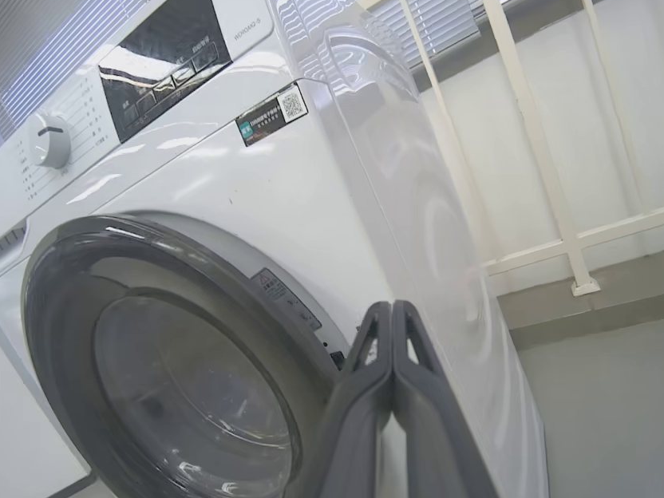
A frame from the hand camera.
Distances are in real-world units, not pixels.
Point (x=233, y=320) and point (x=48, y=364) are 29.9 cm apart.
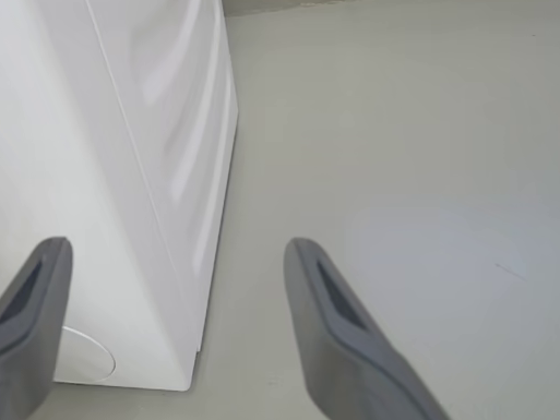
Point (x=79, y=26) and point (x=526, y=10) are 78.1 cm apart.
